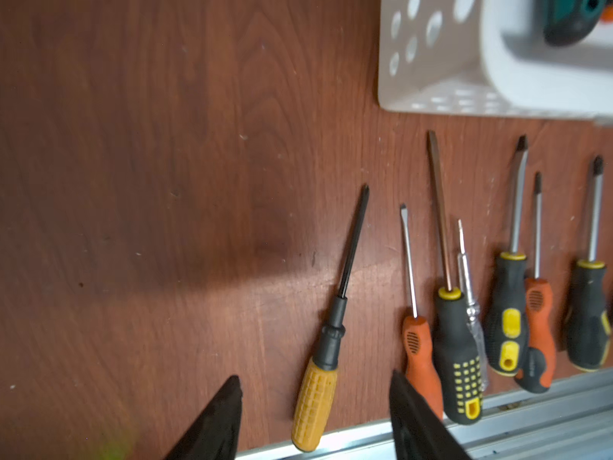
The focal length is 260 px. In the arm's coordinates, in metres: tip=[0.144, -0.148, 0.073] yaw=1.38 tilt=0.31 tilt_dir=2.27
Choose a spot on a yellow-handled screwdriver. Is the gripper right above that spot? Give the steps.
Yellow-handled screwdriver: at (322, 371)
Spot straight below the gripper: (292, 296)
Offset right in the picture ≈ 0.015 m
Offset up in the picture ≈ -0.042 m
Picture right, in the arm's axes = (cos(yaw), sin(yaw)) = (cos(1.38), sin(1.38)) = (0.190, 0.982)
Picture up, in the arm's axes = (-sin(yaw), cos(yaw)) = (-0.982, 0.190)
Move = offset right * picture right + offset up * picture up = 0.015 * (0.190, 0.982) + (-0.042) * (-0.982, 0.190) = (0.044, 0.007) m
New position = tip + move = (0.144, -0.148) + (0.044, 0.007) = (0.188, -0.141) m
Length of the move = sqrt(0.044^2 + 0.007^2) = 0.045 m
Lined up (within 0.02 m)? 0.045 >= 0.02, so no
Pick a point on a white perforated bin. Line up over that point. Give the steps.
White perforated bin: at (467, 59)
Spot straight below the gripper: (292, 296)
Offset right in the picture ≈ 0.041 m
Offset up in the picture ≈ 0.100 m
Picture right, in the arm's axes = (cos(yaw), sin(yaw)) = (cos(1.38), sin(1.38)) = (0.190, 0.982)
Picture up, in the arm's axes = (-sin(yaw), cos(yaw)) = (-0.982, 0.190)
Move = offset right * picture right + offset up * picture up = 0.041 * (0.190, 0.982) + 0.100 * (-0.982, 0.190) = (-0.090, 0.059) m
New position = tip + move = (0.144, -0.148) + (-0.090, 0.059) = (0.054, -0.089) m
Length of the move = sqrt((-0.090)^2 + 0.059^2) = 0.108 m
Lined up to begin with (within 0.02 m)? 0.108 >= 0.02, so no
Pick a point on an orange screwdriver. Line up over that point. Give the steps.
Orange screwdriver: at (421, 376)
Spot straight below the gripper: (292, 296)
Offset right in the picture ≈ 0.087 m
Offset up in the picture ≈ -0.058 m
Picture right, in the arm's axes = (cos(yaw), sin(yaw)) = (cos(1.38), sin(1.38)) = (0.190, 0.982)
Picture up, in the arm's axes = (-sin(yaw), cos(yaw)) = (-0.982, 0.190)
Move = offset right * picture right + offset up * picture up = 0.087 * (0.190, 0.982) + (-0.058) * (-0.982, 0.190) = (0.073, 0.074) m
New position = tip + move = (0.144, -0.148) + (0.073, 0.074) = (0.217, -0.074) m
Length of the move = sqrt(0.073^2 + 0.074^2) = 0.104 m
Lined up to begin with (within 0.02 m)? 0.104 >= 0.02, so no
